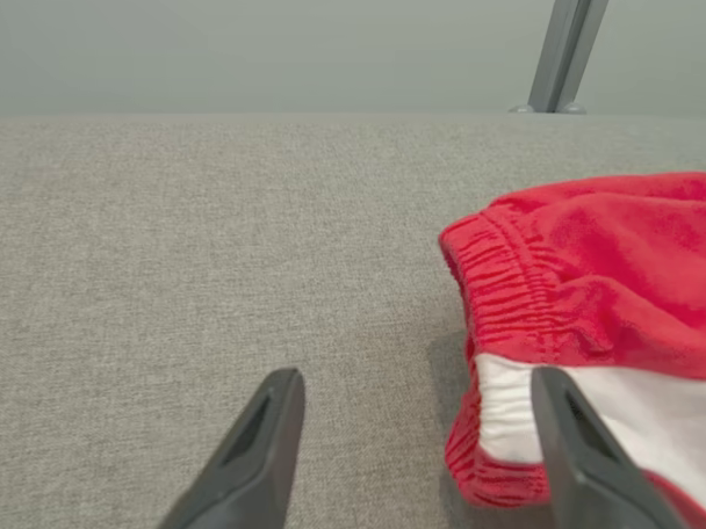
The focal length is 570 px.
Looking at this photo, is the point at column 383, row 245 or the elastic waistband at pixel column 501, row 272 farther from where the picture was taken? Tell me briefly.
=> The point at column 383, row 245, by depth.
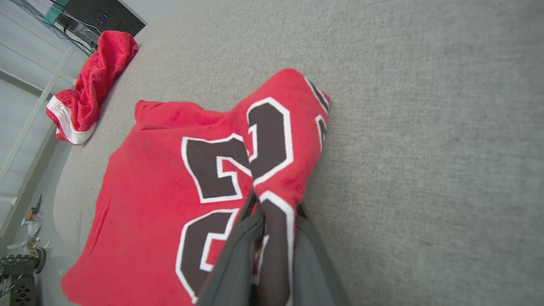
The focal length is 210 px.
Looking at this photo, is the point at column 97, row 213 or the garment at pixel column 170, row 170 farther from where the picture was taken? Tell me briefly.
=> The point at column 97, row 213, by depth.
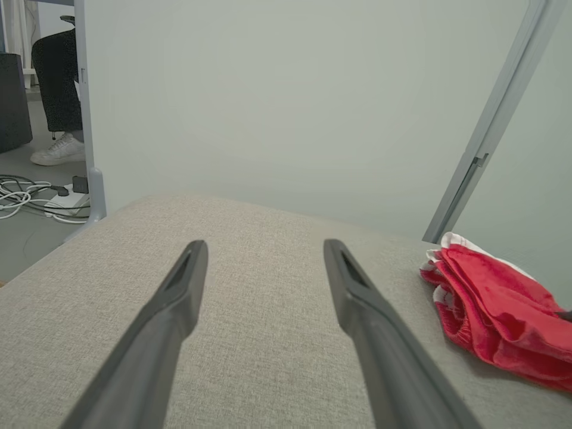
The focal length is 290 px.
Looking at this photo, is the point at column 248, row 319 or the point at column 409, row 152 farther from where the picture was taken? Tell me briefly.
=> The point at column 409, row 152, by depth.
